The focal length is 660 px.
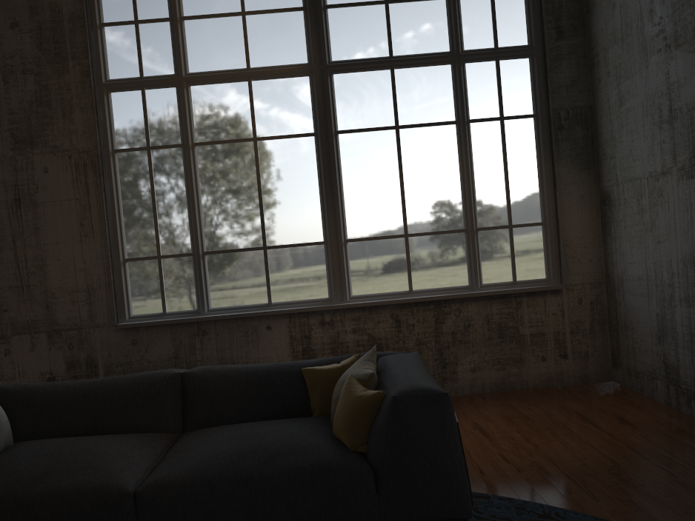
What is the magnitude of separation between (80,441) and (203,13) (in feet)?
14.3

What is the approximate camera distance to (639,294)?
223 inches

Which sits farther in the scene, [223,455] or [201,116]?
[201,116]

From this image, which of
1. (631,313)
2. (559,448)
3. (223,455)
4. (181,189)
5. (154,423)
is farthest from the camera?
(181,189)

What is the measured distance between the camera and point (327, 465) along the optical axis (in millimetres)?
2903

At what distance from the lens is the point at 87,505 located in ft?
9.30

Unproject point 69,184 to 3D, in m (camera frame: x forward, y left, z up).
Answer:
(6.12, 2.60, 0.71)

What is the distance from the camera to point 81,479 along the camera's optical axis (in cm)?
294

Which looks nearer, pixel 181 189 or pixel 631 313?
pixel 631 313

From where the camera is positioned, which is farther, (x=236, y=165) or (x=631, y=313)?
(x=236, y=165)

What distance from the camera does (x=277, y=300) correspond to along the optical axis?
6276 millimetres

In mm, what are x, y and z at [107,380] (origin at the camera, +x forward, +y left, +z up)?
(3835, 1414, -706)

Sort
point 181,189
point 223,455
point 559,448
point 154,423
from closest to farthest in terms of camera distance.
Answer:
point 223,455 → point 154,423 → point 559,448 → point 181,189

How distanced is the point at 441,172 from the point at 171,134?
2.60 meters

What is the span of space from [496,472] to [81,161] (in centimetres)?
457

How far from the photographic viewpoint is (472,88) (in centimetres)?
633

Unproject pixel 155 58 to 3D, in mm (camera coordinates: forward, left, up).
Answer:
(6214, 1807, 1904)

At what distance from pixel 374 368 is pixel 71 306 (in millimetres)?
3848

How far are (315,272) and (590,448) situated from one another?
293cm

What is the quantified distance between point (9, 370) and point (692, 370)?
5888mm

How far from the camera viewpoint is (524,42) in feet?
20.8

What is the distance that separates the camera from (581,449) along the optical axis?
441 centimetres

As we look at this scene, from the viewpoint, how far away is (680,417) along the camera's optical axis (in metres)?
4.95
